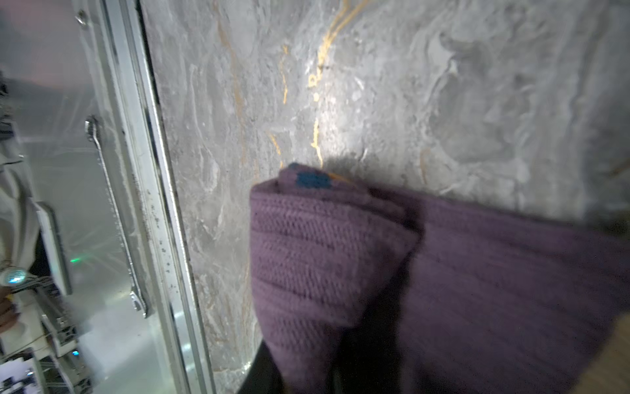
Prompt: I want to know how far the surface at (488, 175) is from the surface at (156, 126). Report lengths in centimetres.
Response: The distance is about 18.7 cm.

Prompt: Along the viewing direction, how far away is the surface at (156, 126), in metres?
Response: Roughly 0.156 m from the viewpoint.

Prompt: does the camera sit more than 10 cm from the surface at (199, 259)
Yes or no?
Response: Yes.

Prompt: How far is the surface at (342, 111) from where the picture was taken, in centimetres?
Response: 8.4 cm from the camera.

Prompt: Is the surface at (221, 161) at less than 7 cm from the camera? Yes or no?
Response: No.

